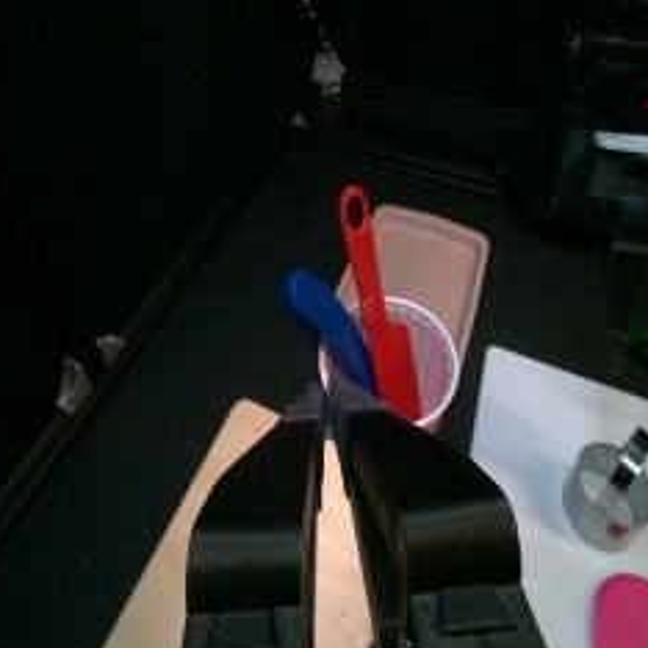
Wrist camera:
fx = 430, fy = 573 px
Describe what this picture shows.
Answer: A black gripper points toward a cup holding a red utensil and a blue-handled one, with a pinkish tray, a wooden board, and a white board with a metal ring-shaped tool on it, all on a dark surface.
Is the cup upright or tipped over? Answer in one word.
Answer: Upright
Guess how far the flat pink tray seen at (441, 253) is from the lens. Answer in centimetres. No need to be exact. Return JSON.
Answer: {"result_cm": 54}
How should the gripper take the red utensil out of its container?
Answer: Grip it by the handle near the end with the hole and lift it straight up so the container doesn't tip.
